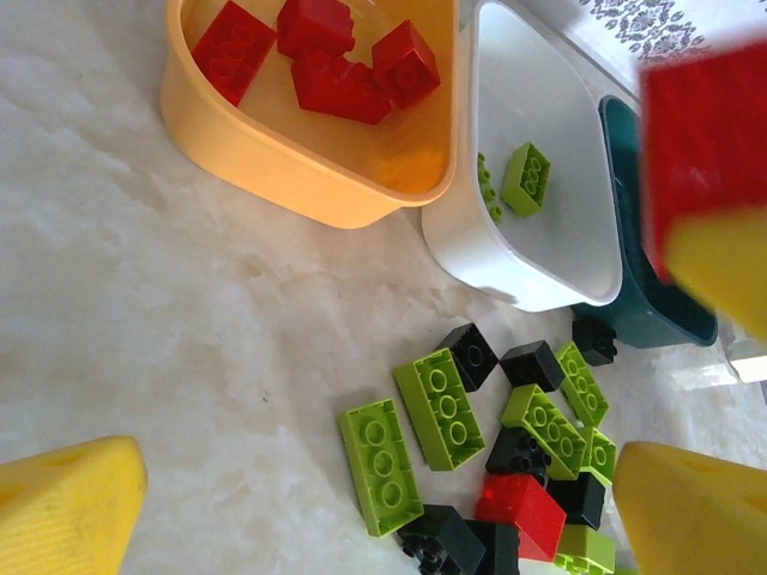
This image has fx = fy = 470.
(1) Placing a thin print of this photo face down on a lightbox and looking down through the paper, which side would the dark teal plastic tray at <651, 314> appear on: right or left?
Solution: left
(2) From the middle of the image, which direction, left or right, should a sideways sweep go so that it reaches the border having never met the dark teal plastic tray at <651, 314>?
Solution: left
